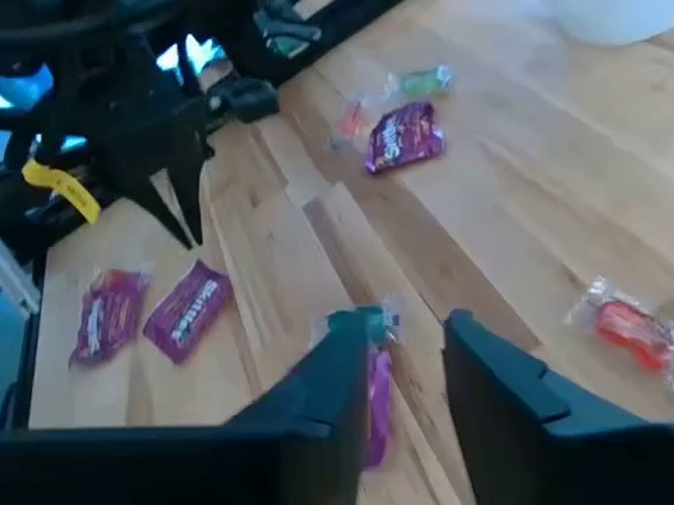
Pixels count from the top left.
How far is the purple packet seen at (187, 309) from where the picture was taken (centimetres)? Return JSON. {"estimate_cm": 40}
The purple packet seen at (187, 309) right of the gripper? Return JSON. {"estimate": false}
